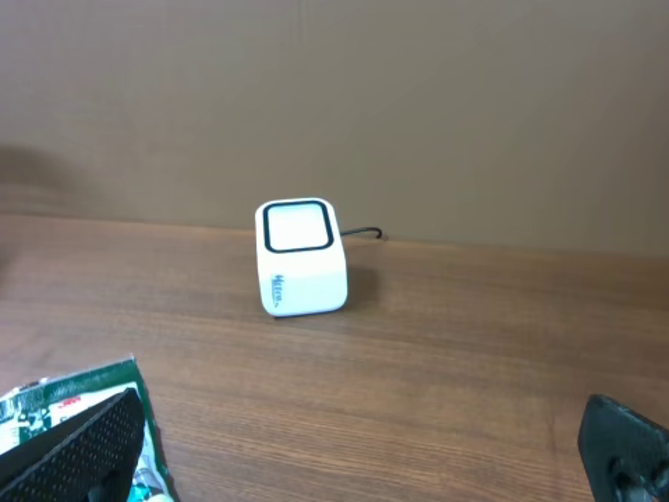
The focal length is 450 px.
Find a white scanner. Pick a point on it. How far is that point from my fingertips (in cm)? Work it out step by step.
Where the fingertips would meet: pixel (361, 416), depth ≈ 9.5 cm
White scanner: pixel (303, 271), depth ≈ 45.5 cm
Ahead = object depth - fingertip depth = 45.5 - 9.5 = 36.0 cm
Right of the fingertips ≈ -5.9 cm
Down from the fingertips ≈ -1.3 cm
Distance = √(ahead² + right² + down²) = √(36.0² + (-5.9)² + (-1.3)²) = 36.5 cm
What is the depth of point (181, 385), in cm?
37.8
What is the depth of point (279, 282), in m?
0.454
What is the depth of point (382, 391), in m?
0.368
